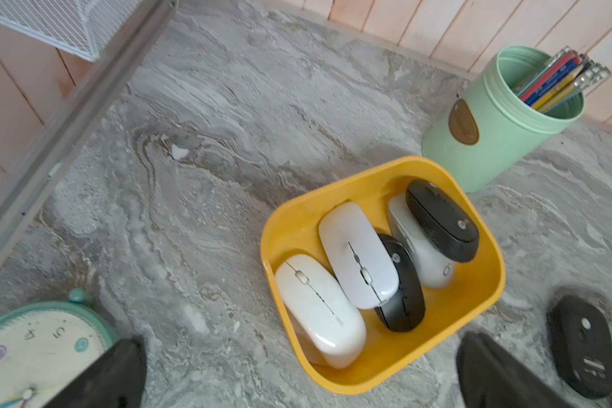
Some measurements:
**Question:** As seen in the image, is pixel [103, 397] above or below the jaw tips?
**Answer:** below

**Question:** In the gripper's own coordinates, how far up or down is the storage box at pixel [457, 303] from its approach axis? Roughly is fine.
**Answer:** 19 cm down

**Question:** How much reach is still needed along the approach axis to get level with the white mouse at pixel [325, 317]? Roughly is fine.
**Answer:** 15 cm

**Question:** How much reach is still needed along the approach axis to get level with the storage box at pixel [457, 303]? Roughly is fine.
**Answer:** 18 cm

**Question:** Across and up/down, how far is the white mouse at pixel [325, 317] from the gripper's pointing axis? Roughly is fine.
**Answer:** 2 cm to the right, then 18 cm down

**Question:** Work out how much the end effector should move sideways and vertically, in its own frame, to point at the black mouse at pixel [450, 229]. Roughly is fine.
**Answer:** 15 cm to the right, then 12 cm down

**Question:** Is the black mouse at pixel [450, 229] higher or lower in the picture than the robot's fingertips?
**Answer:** higher

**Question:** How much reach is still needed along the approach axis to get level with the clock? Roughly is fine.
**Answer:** 11 cm

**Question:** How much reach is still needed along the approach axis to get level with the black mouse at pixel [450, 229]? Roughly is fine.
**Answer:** 21 cm

